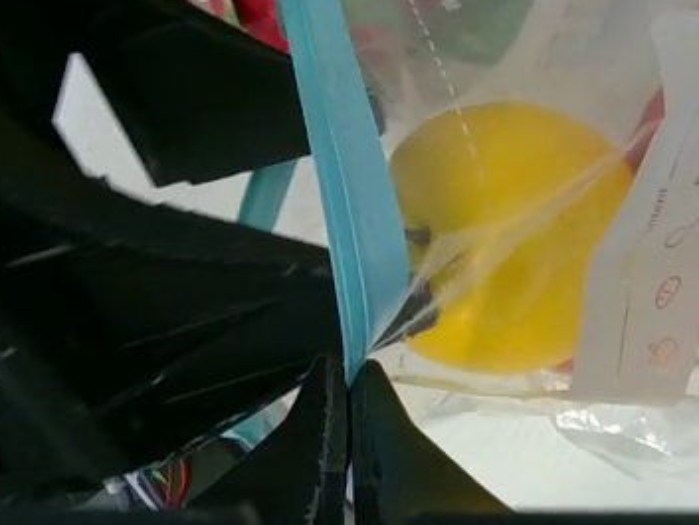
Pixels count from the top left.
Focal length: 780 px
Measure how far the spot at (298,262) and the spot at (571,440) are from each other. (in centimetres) 22.3 centimetres.
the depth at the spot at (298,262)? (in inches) 6.4 inches.
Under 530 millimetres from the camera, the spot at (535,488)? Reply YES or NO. YES.
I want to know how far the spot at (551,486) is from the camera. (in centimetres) 36.4 centimetres.
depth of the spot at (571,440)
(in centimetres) 34.1 centimetres.
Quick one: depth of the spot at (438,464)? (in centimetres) 9.2 centimetres.
